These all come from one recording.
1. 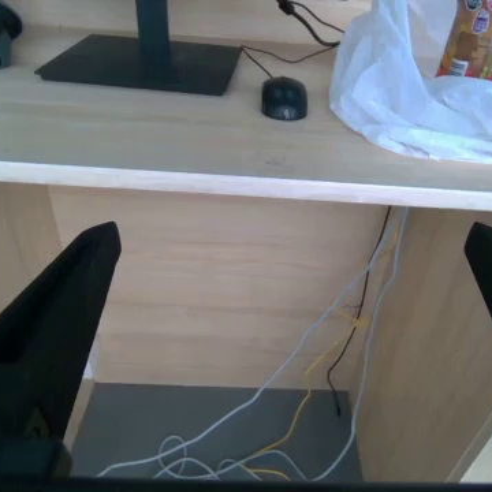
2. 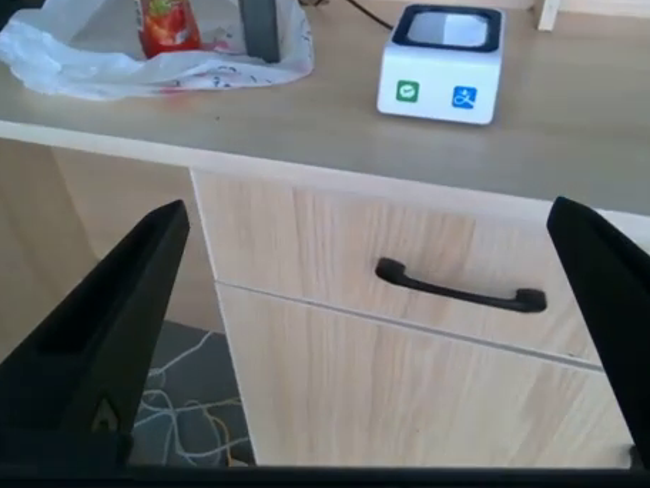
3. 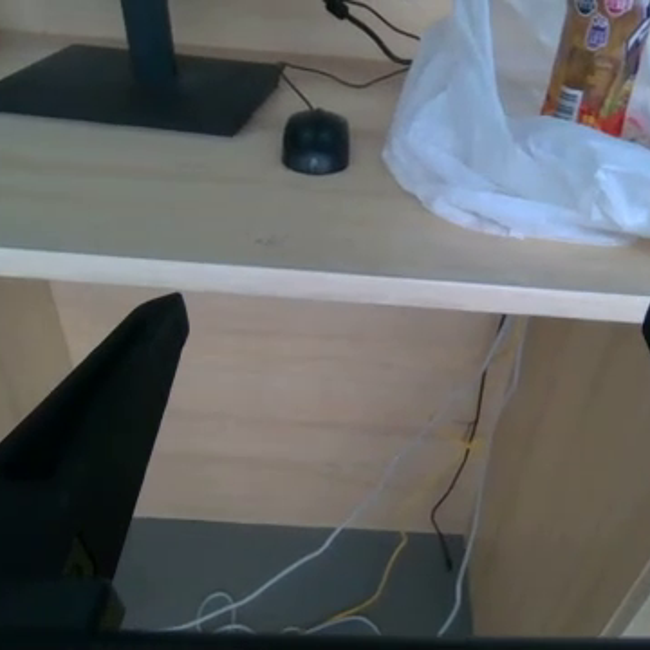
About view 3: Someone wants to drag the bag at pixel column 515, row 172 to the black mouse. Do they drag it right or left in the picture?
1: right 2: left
2: left
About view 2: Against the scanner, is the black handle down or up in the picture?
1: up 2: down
2: down
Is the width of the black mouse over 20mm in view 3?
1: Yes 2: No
1: Yes
